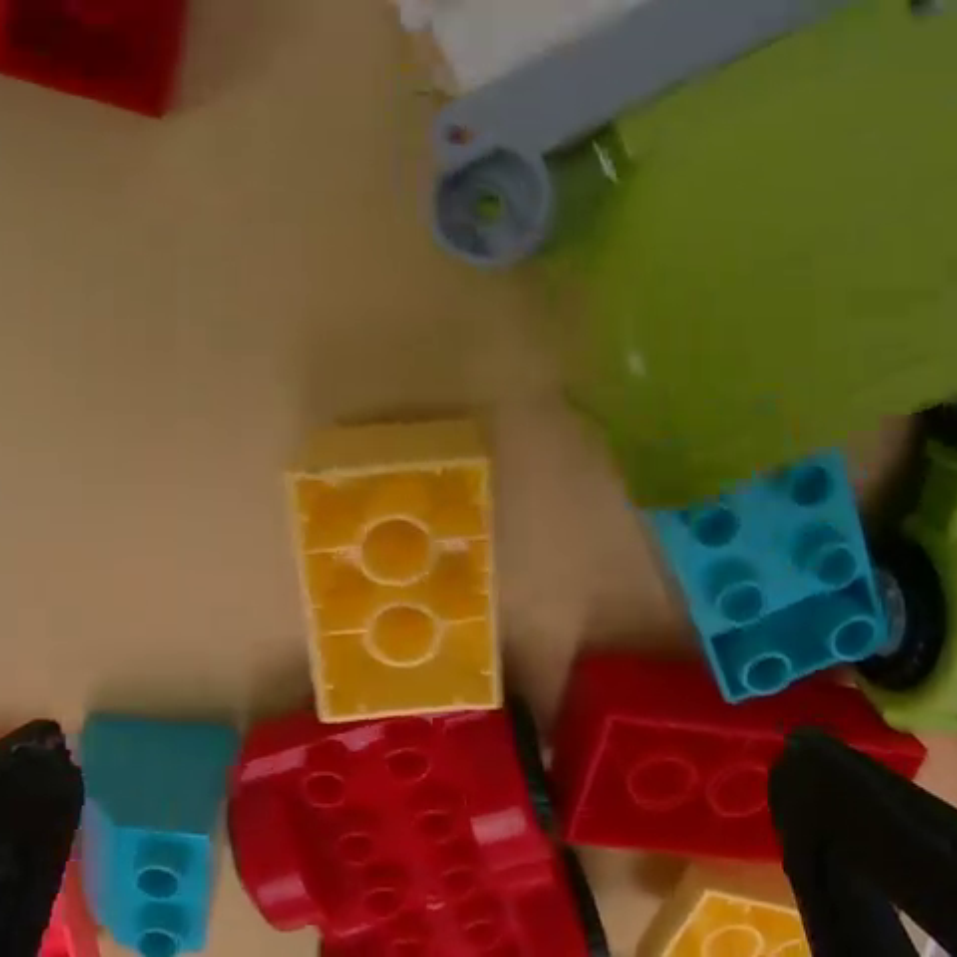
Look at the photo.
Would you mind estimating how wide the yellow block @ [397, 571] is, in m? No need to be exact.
About 0.03m across.
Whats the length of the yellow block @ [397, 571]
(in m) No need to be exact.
About 0.05m.
